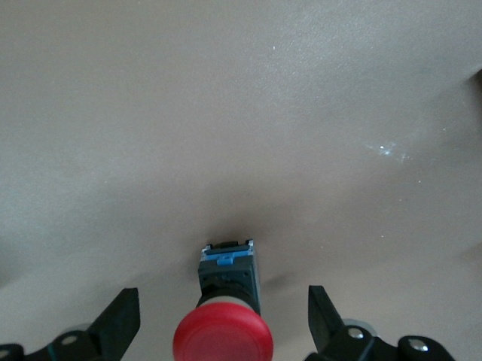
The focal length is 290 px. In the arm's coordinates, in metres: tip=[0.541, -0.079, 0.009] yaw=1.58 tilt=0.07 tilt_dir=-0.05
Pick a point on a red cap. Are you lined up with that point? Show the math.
Red cap: at (221, 331)
Going straight down, the gripper lands at: (227, 277)
Gap right in the picture ≈ 0.003 m
Gap up in the picture ≈ 0.017 m (measured in the arm's xy plane; from this camera angle, the point appears below the landing spot)
Picture right, in the arm's axes = (cos(yaw), sin(yaw)) = (cos(1.58), sin(1.58)) = (-0.009, 1.000)
Picture up, in the arm's axes = (-sin(yaw), cos(yaw)) = (-1.000, -0.009)
Move = gap right × picture right + gap up × picture up = 0.003 × (-0.009, 1.000) + 0.017 × (-1.000, -0.009) = (-0.017, 0.003) m
Goal = tip + move = (0.541, -0.079) + (-0.017, 0.003) = (0.524, -0.076) m
Distance to move = √((-0.017)² + 0.003²) = 0.017 m
Lined up (within 0.02 m)? 0.017 < 0.02, so yes
